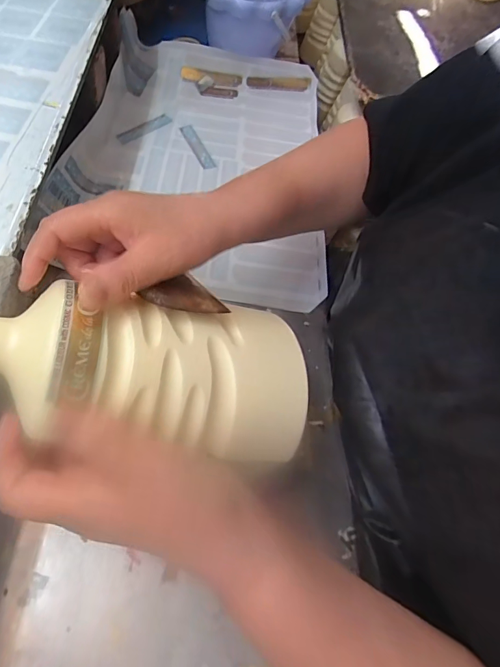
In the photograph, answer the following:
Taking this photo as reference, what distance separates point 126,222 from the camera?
9.01 inches

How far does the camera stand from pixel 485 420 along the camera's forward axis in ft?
0.831

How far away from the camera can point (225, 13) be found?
468 millimetres

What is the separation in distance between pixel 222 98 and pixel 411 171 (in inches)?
14.38

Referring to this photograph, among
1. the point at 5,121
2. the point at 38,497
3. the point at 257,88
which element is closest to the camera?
the point at 38,497

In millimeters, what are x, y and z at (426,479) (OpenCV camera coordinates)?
(97, 77, 279)

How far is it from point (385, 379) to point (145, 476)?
16.8 centimetres

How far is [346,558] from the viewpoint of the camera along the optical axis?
1.226 feet

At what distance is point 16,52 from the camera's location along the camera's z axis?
1.040ft

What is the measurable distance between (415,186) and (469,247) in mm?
77

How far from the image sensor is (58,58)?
12.84 inches

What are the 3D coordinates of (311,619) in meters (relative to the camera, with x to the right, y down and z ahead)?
(0.025, 0.130, 0.236)

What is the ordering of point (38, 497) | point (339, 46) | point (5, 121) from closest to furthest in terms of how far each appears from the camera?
point (38, 497) → point (5, 121) → point (339, 46)

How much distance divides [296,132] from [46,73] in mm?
345

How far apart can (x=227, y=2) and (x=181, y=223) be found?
42.7cm

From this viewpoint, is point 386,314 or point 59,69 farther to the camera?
point 59,69

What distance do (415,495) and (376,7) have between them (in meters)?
0.799

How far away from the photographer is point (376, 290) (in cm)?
28.9

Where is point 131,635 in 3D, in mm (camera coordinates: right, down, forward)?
(-89, 203, 325)

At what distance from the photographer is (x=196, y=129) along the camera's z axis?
19.71 inches

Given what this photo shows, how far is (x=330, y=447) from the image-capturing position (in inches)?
15.85

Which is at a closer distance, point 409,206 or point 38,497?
point 38,497

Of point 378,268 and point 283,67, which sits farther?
point 283,67
